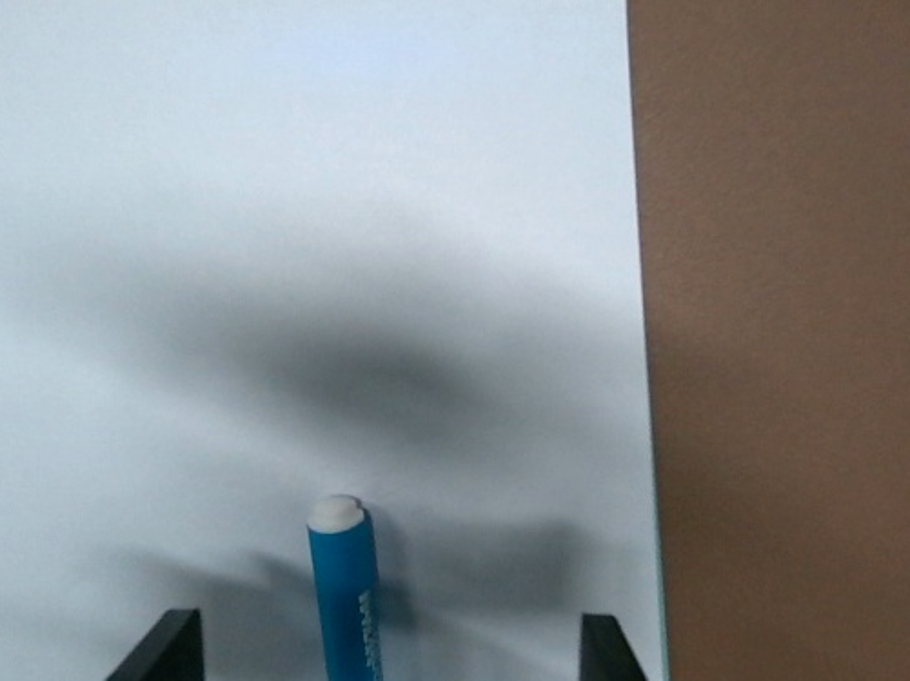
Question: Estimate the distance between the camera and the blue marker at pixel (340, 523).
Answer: Approx. 18.7 cm.

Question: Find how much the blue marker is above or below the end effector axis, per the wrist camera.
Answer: Up: 1.9 cm.

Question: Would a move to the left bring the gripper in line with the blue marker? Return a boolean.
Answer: True

